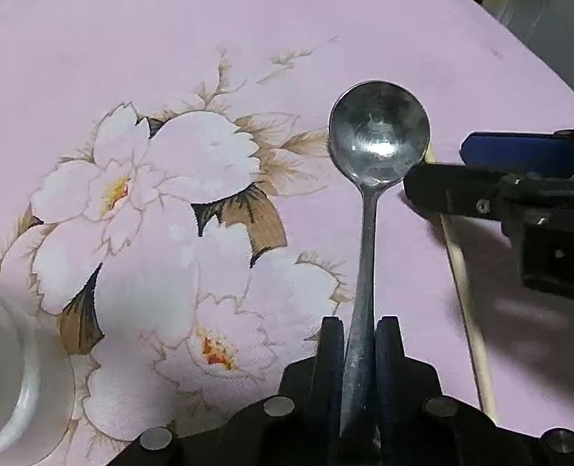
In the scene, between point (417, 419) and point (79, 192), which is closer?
point (417, 419)

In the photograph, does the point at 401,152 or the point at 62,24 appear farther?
the point at 62,24

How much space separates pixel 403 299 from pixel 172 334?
0.251 ft

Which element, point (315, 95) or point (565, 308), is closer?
point (565, 308)

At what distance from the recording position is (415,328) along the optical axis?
0.124 m

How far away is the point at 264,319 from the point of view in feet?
0.403

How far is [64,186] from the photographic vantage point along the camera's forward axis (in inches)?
5.79

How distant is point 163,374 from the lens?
0.110 m

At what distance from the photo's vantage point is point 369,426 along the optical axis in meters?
0.098

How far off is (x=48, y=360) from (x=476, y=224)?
16.1cm

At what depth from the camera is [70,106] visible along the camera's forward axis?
0.173 m

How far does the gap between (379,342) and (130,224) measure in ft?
0.312

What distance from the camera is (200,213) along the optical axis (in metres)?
0.142

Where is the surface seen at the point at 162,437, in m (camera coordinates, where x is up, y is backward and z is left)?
(-0.041, -0.071, 0.027)

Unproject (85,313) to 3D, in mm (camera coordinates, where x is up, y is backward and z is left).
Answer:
(-27, -120, 69)

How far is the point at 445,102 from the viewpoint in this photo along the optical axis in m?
0.186

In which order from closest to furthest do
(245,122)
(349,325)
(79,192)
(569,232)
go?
(569,232), (349,325), (79,192), (245,122)

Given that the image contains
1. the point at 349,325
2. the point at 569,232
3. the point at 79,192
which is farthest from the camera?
the point at 79,192

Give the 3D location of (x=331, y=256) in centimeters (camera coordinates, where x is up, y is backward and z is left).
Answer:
(-0.8, -13.8, -1.5)

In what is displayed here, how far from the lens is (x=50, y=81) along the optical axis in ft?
0.605

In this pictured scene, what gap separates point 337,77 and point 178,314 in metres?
0.140

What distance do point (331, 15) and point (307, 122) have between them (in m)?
0.107

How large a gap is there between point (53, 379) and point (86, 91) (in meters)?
0.144
